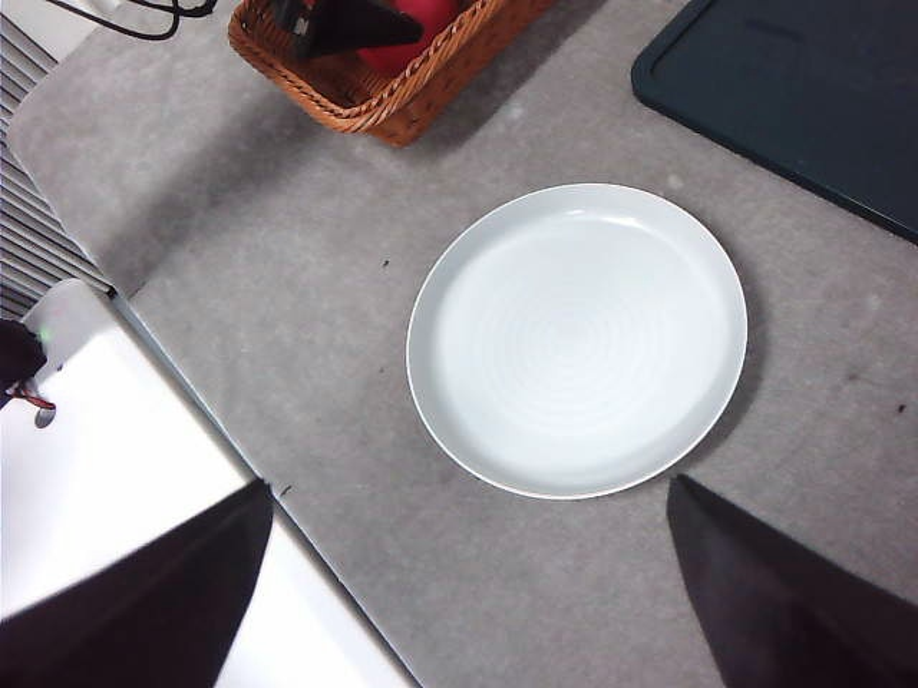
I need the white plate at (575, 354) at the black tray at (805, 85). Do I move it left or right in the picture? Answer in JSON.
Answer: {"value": "right"}
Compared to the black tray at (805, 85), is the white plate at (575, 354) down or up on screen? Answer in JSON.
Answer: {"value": "down"}
